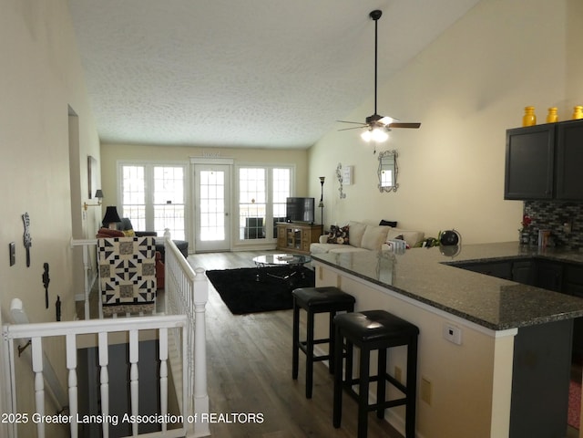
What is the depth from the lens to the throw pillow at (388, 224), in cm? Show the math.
Opposite edges: (379, 222), (397, 225)
True span across the view ≈ 30.4 cm
Span in pixels = sqrt((397 - 379)^2 + (225 - 222)^2) = 18 px
Focal length ≈ 400 px
Distance = focal length * true span / span in pixels = 400 * 30.4 / 18 = 675.6 cm
